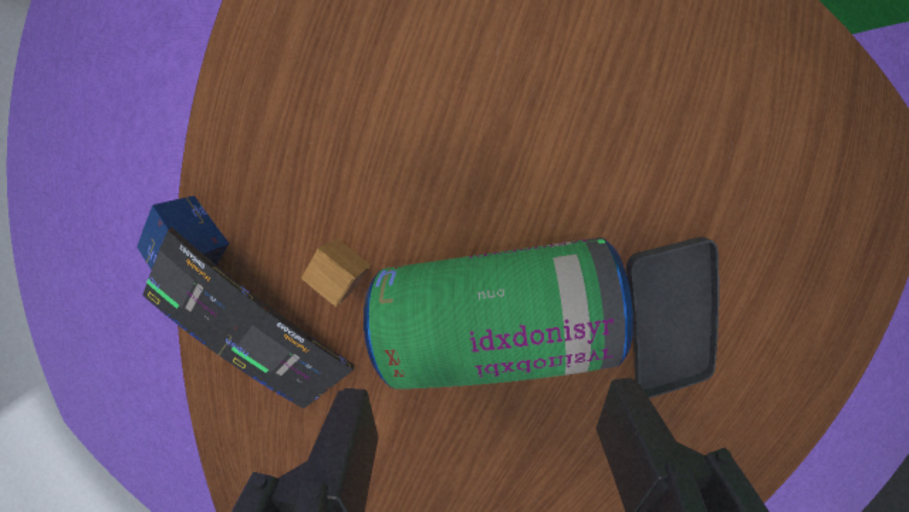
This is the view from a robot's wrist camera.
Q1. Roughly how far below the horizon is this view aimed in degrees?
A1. 72

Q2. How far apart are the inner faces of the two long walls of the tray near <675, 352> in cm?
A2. 5.7

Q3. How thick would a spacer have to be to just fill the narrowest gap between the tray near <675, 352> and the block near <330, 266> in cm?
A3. 15.5

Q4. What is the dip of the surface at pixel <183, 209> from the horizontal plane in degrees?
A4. 90

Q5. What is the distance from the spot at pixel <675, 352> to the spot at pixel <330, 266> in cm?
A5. 22.6

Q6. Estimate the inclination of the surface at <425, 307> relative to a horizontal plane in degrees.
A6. 39

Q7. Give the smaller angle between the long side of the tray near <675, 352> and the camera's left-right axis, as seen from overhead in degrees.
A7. 75

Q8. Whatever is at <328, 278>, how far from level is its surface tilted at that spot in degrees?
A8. 0

